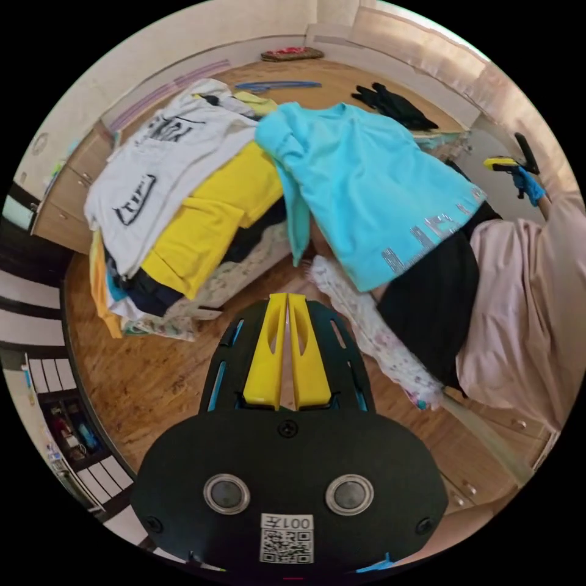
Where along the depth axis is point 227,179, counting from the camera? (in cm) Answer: Approx. 32.6 cm
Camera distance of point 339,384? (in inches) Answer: Approx. 2.6 in
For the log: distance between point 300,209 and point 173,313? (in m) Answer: Approx. 0.537 m
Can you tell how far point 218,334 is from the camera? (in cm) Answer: Approx. 97.1 cm
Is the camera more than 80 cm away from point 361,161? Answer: Nope
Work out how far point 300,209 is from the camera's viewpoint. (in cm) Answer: Approx. 43.3 cm
